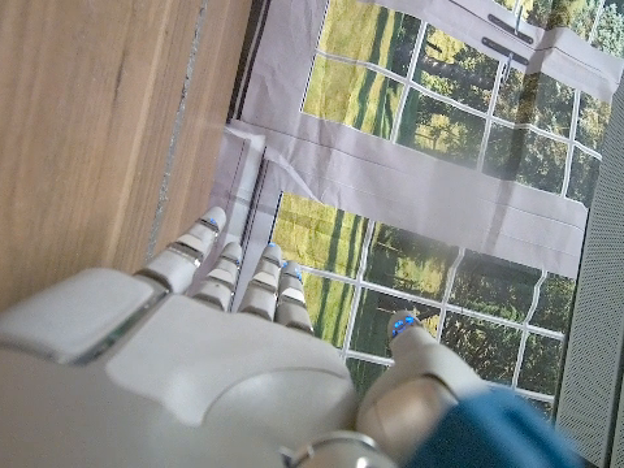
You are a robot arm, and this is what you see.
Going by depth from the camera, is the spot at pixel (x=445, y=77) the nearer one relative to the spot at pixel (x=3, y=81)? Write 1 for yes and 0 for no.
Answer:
0
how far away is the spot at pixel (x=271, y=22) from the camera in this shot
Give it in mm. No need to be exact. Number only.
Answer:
579
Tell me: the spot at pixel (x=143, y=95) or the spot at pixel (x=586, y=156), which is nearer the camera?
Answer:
spot at pixel (x=143, y=95)
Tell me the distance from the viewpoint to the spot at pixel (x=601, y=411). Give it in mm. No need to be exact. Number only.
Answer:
1135
